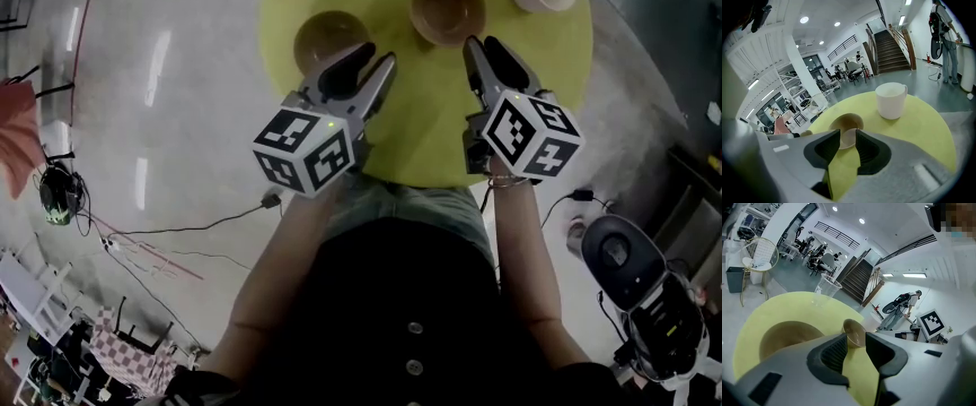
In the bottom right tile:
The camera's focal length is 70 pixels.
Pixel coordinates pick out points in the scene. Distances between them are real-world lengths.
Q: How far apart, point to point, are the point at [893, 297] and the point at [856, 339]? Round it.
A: It comes to 3.5 m.
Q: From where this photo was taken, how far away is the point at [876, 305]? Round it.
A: 4.0 m from the camera.
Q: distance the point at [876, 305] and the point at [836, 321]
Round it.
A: The distance is about 4.1 m.
